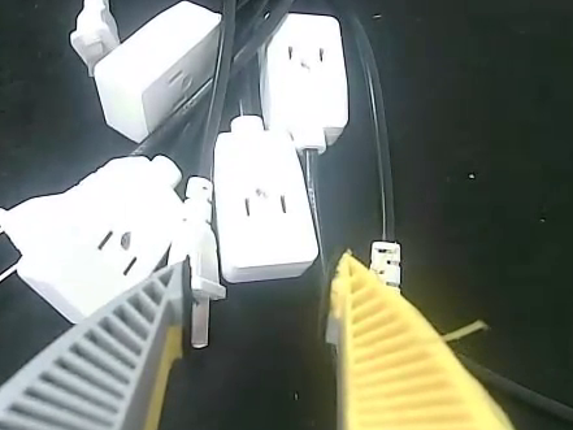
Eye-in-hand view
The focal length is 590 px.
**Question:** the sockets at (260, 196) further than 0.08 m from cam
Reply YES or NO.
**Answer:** YES

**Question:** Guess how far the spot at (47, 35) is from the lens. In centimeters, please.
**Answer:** 23.3 cm

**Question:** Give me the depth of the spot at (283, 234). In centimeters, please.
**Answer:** 19.1 cm

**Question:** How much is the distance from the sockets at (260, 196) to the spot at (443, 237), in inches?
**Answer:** 3.1 in

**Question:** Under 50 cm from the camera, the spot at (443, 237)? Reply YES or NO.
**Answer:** YES

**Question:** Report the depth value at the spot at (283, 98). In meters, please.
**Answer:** 0.214 m

